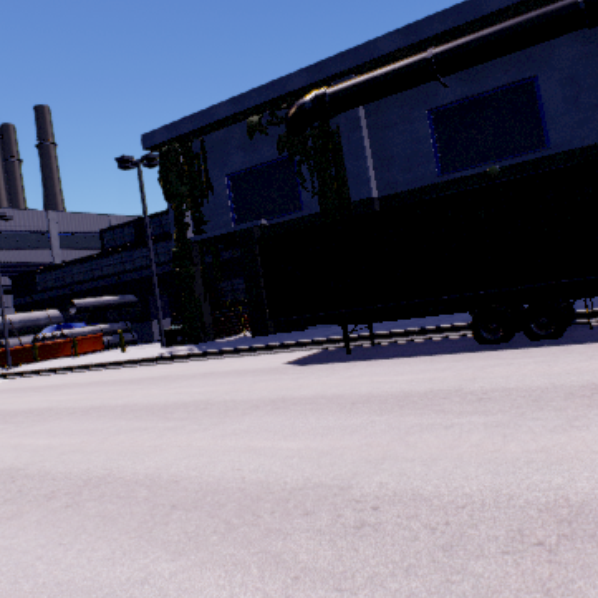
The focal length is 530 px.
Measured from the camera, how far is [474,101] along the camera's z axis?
1877cm

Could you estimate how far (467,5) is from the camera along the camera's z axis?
17.4 m

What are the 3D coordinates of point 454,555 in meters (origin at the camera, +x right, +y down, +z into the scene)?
(0.97, 1.57, 3.37)

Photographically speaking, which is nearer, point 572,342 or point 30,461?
point 30,461

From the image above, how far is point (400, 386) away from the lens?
889cm

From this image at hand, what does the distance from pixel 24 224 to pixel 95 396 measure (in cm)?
4856

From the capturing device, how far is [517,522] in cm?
364

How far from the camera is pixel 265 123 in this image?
76.9ft

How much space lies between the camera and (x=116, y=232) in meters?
47.3

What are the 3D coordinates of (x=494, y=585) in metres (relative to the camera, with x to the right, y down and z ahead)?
(1.07, 1.56, 2.99)

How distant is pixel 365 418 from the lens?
7.17 m

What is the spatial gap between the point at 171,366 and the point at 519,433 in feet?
50.0

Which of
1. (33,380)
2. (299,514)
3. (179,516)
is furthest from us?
(33,380)

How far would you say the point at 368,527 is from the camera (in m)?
3.96

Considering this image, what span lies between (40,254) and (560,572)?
61.2m

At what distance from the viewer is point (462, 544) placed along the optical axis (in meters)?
3.49

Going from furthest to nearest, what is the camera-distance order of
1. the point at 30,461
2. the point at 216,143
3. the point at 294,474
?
the point at 216,143, the point at 30,461, the point at 294,474

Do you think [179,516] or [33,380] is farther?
[33,380]

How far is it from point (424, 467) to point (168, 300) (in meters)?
39.8

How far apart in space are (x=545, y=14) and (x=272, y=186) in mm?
12547

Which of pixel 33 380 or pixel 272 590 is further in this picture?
pixel 33 380

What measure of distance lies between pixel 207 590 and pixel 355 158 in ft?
62.6

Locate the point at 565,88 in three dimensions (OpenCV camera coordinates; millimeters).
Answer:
(8942, -7090, 17069)
